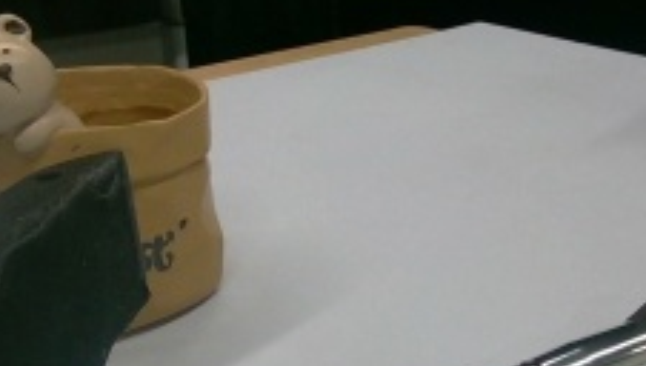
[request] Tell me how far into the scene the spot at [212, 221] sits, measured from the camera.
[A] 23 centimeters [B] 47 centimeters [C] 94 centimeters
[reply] [A]
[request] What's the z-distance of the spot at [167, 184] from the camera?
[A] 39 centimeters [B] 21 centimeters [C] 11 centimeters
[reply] [B]
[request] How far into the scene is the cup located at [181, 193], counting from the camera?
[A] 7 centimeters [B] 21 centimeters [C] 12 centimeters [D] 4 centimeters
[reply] [B]
